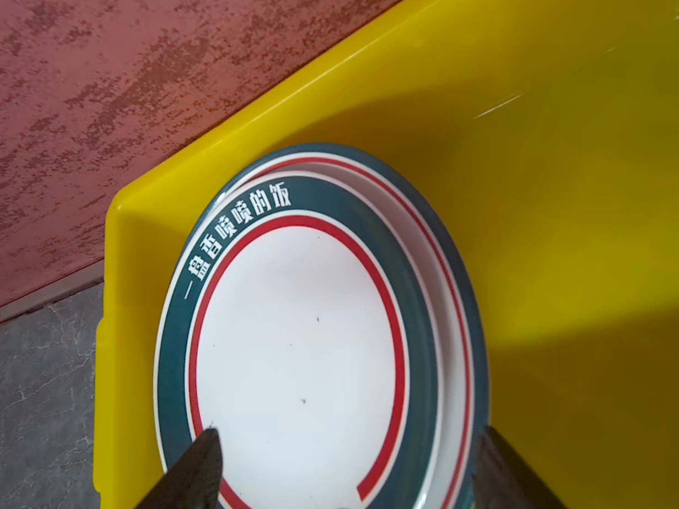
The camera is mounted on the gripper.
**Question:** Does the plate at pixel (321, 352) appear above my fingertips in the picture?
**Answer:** Yes.

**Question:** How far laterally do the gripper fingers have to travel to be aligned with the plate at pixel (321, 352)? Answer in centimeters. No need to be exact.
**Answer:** Left by 1 cm.

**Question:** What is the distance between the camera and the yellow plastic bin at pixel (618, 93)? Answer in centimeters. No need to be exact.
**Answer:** Approximately 20 cm.

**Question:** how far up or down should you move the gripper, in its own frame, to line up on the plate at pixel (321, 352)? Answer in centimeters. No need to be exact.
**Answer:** Down by 3 cm.

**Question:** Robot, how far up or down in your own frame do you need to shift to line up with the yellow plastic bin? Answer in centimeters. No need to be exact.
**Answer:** Up by 7 cm.

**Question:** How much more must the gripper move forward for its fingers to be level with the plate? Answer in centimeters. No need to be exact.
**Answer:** Approximately 7 cm.

